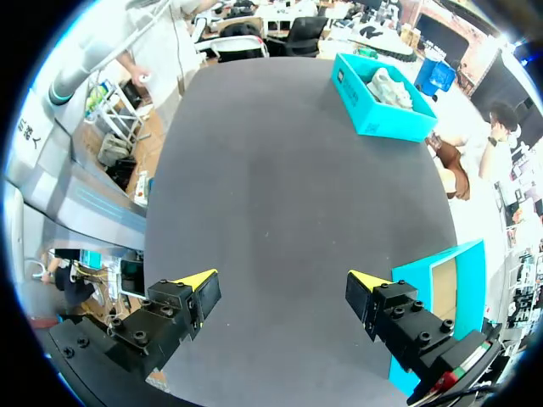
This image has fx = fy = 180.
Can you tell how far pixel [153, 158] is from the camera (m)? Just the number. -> 1.352
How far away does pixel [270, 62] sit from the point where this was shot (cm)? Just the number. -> 65.2
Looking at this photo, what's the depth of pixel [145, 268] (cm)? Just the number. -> 35.6
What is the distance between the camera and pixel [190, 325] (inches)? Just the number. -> 2.5
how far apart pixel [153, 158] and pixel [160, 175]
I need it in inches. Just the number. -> 52.5
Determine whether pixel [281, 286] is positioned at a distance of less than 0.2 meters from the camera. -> no
